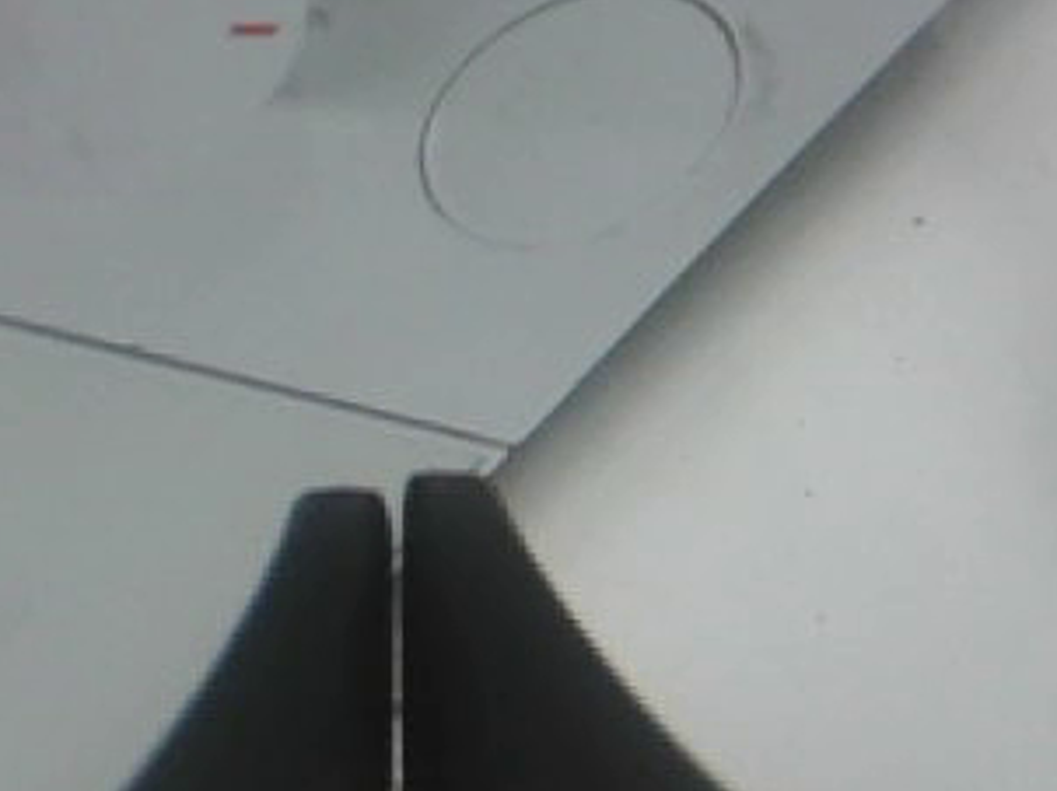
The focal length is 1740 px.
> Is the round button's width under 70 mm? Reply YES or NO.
YES
